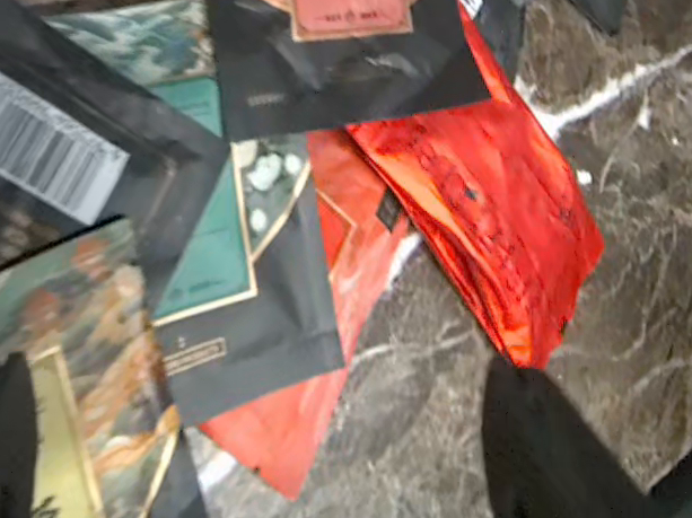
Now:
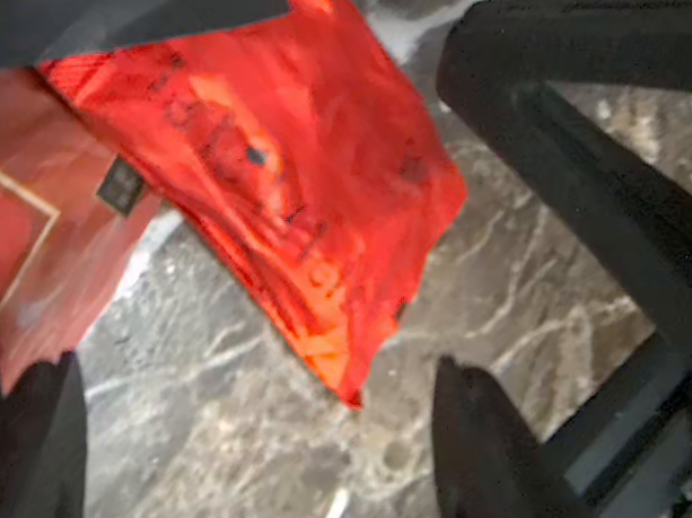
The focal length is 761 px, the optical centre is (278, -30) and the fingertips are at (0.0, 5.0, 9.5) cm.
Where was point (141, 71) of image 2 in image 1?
[402, 135]
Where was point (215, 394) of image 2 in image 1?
[444, 368]
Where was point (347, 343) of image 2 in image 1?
[530, 340]
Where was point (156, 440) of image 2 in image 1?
[411, 393]
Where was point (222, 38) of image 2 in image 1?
[447, 116]
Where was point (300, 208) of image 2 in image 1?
[499, 232]
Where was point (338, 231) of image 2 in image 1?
[522, 252]
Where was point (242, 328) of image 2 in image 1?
[459, 323]
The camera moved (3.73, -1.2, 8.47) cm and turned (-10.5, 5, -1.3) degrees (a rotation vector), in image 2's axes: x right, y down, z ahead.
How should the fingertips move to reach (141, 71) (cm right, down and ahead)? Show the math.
Match in image 1: (402, 135)
Lens distortion: small
With the camera's turn undone = (402, 135) rotated by (10.5, -5, 1.3) degrees = (330, -6)
Shift in x = 330 − 141 = 189 px
Pixels from centre = 330 − 278 = 52 px
Depth = (focal length × move right − pixels from centre × move ahead) / shift = (761 × 3.73 − 52 × 8.47) / 189 = (2838.53 − 440.44) / 189 = 2398.09 / 189 = 12.7 cm
Right of the camera = (x − centre x) × depth / focal length = (141 − 278) × 12.7 / 761 = -2.3 cm
Down from the camera = (y − centre y) × depth / focal length = (71 − (-30)) × 12.7 / 761 = 1.7 cm
Offset = (right, down, depth) − fingertips = (-2.3, 1.7, 12.7) − (0.0, 5.0, 9.5) = (-2.3, -3.3, 3.2) cm
If I closed now, would that point be between the fingertips? no
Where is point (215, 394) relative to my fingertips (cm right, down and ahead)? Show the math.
Match in image 1: (444, 368)
Lens distortion: small
With the camera's turn undone = (444, 368) rotated by (10.5, -5, 1.3) degrees = (359, 203)
Shift in y = 203 − 394 = -191 px
Pixels from centre = 203 − (-30) = 233 px
Depth = (focal length × move down − pixels from centre × move ahead) / shift = (761 × (-1.2) − 233 × 8.47) / (-191) = (-913.2 − 1973.51) / (-191) = -2886.71 / (-191) = 15.1 cm
Right of the camera ≈ -1.3 cm
Down from the camera ≈ 7.9 cm
Offset = (right, down, depth) − fingertips = (-1.3, 7.9, 15.1) − (0.0, 5.0, 9.5) = (-1.3, 2.9, 5.6) cm
If I closed now, would that point be between the fingertips? no
